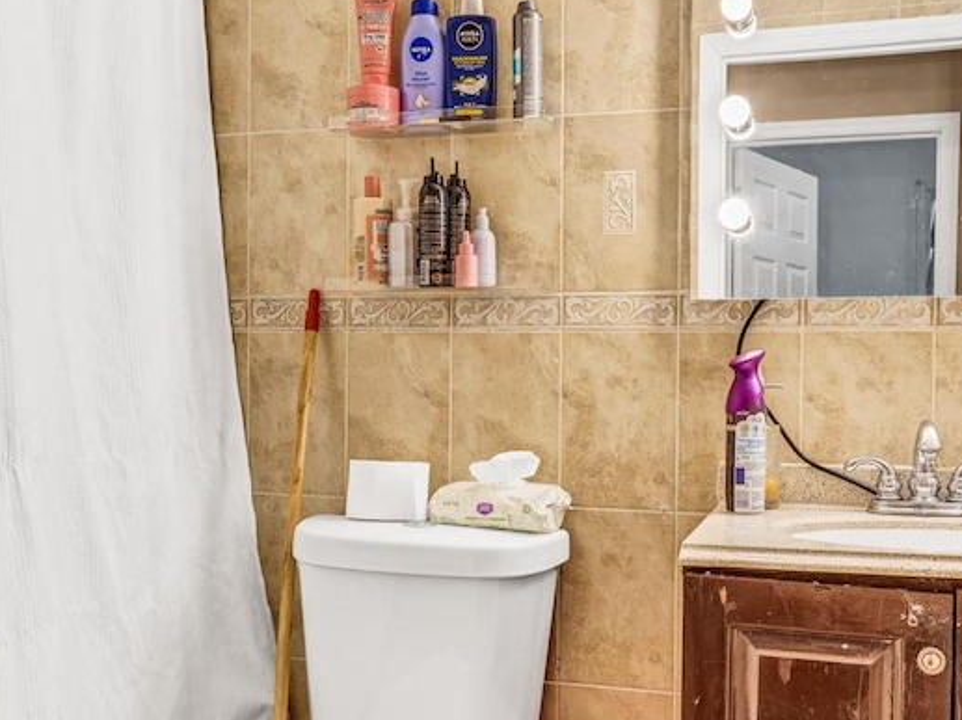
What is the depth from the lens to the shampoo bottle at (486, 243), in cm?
179.3
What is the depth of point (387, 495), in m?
1.746
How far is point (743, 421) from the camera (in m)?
1.612
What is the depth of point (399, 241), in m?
1.821
